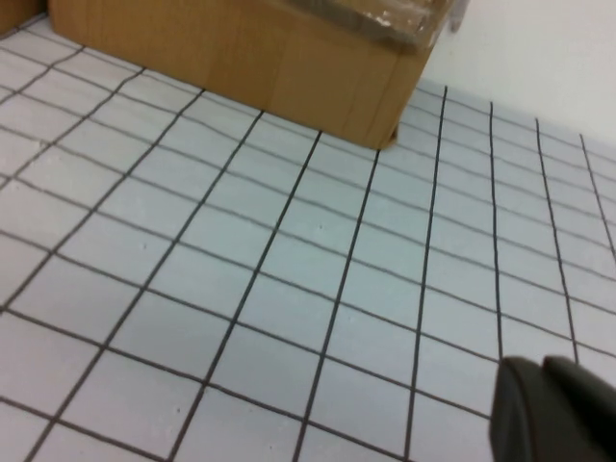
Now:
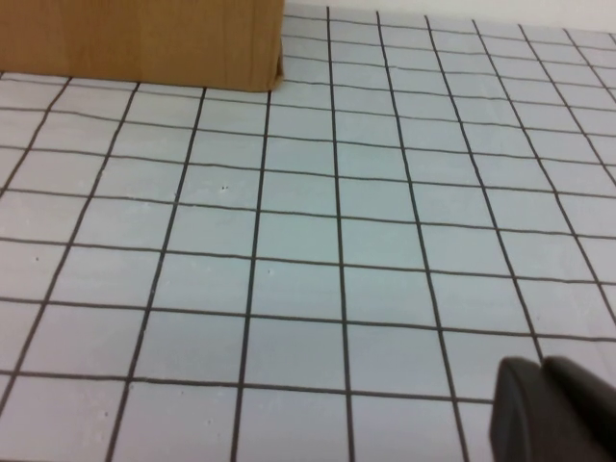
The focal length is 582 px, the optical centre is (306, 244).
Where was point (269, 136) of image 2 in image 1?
[371, 191]
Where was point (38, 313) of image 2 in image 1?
[135, 296]
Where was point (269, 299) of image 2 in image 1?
[345, 345]
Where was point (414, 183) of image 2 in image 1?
[501, 273]
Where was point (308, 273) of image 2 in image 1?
[386, 331]
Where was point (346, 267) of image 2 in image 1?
[422, 335]
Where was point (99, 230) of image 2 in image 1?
[203, 236]
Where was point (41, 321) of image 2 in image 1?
[137, 305]
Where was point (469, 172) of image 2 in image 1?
[555, 278]
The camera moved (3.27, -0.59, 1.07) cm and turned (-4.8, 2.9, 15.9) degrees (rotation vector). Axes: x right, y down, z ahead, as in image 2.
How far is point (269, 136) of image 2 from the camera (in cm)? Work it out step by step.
Same point in image 1: (371, 191)
Lens distortion: small
Without the rotation = (371, 191) rotated by (4.8, -2.9, -15.9) degrees = (318, 130)
Shift in x = 318 − 269 = 49 px
Pixels from centre = 318 − 306 = 12 px
Depth = (focal length × move right − pixels from centre × move ahead) / shift = (582 × 3.27 − 12 × 1.07) / 49 = (1903.14 − 12.84) / 49 = 1890.3 / 49 = 38.6 cm
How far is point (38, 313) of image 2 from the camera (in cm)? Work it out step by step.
Same point in image 1: (135, 296)
Lens distortion: small
Without the rotation = (135, 296) rotated by (4.8, -2.9, -15.9) degrees = (119, 297)
Shift in x = 119 − 38 = 81 px
Pixels from centre = 119 − 306 = -187 px
Depth = (focal length × move right − pixels from centre × move ahead) / shift = (582 × 3.27 − (-187) × 1.07) / 81 = (1903.14 − (-200.09)) / 81 = 2103.23 / 81 = 26.0 cm
